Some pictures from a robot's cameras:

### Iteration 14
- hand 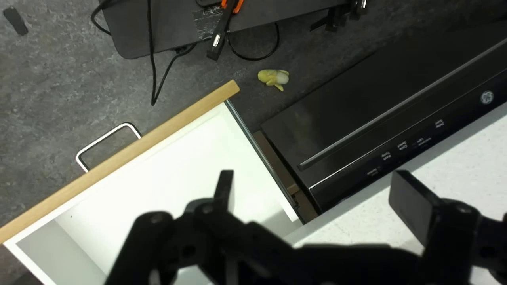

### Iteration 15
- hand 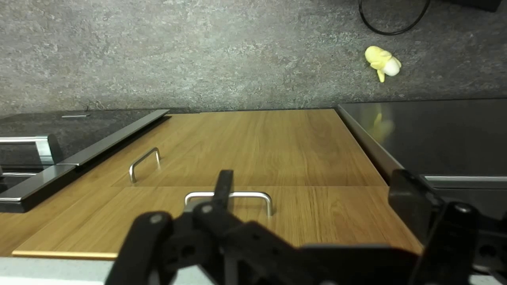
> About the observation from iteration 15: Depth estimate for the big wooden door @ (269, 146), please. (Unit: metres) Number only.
0.622
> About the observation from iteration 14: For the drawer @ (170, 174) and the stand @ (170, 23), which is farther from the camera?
drawer
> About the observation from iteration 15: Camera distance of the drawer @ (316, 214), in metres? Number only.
0.342
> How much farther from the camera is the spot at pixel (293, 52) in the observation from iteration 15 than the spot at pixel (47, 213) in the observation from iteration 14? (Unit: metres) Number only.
0.584
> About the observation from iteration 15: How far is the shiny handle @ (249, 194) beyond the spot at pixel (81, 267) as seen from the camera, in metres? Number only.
0.065
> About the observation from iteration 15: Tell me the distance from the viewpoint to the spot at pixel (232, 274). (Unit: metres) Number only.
0.098
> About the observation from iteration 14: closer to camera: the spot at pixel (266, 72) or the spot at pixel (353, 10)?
spot at pixel (353, 10)
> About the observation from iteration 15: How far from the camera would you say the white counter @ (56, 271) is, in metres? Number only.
0.271
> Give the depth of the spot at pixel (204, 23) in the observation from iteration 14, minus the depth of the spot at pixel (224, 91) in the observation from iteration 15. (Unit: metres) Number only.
-0.594
